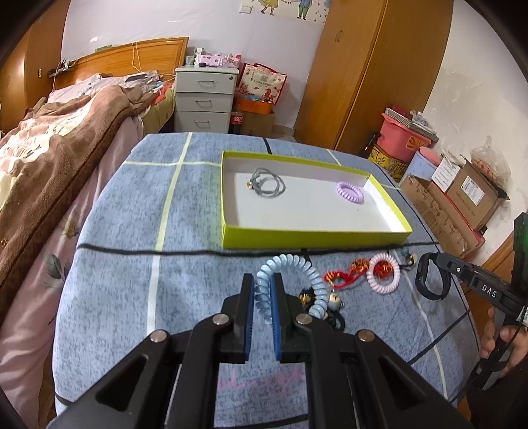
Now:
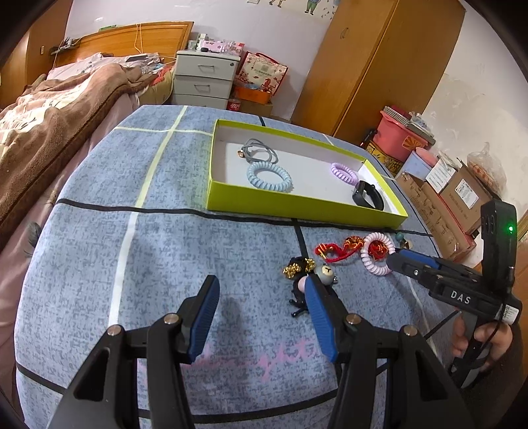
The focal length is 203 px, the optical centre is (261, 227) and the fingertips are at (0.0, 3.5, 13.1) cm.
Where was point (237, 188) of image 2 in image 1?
[249, 230]
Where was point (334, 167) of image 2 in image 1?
[340, 187]
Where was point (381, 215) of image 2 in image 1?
[386, 235]
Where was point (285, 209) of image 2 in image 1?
[295, 241]
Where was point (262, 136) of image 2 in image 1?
[268, 163]
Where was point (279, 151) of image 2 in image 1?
[285, 177]
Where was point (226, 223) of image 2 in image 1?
[241, 261]
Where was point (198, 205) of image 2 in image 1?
[214, 244]
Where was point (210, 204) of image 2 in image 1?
[225, 243]
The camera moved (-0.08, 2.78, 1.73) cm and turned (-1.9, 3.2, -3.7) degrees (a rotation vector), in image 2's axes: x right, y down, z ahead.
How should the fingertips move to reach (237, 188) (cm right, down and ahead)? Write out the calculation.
Same point in image 1: (249, 230)
Lens distortion: small
With the camera's turn undone = (249, 230) rotated by (1.9, -3.2, 3.7) degrees = (238, 222)
Shift in y = 222 - 188 = 34 px
Pixels from centre = 222 - 227 = -5 px
Depth = (focal length × move down - pixels from centre × move ahead) / shift = (203 × 2.78 - (-5) × 1.73) / 34 = (564.34 - (-8.65)) / 34 = 572.99 / 34 = 16.9 cm
Right of the camera = (x - centre x) × depth / focal length = (237 - 261) × 16.9 / 203 = -2.0 cm
Down from the camera = (y - centre y) × depth / focal length = (188 - 227) × 16.9 / 203 = -3.2 cm
Offset = (right, down, depth) - fingertips = (-2.0, -3.2, 16.9) - (0.0, 3.5, 13.1) = (-2.0, -6.7, 3.8) cm
Is that point where the fingertips would close? no
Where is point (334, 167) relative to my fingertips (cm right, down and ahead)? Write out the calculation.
Same point in image 1: (340, 187)
Lens distortion: too large to triangulate
Depth ≈ 30.4 cm
Right of the camera ≈ 11.9 cm
Down from the camera ≈ -9.7 cm
Offset = (right, down, depth) - fingertips = (11.9, -9.7, 30.4) - (0.0, 3.5, 13.1) = (11.9, -13.2, 17.3) cm
Is that point where the fingertips would close? no
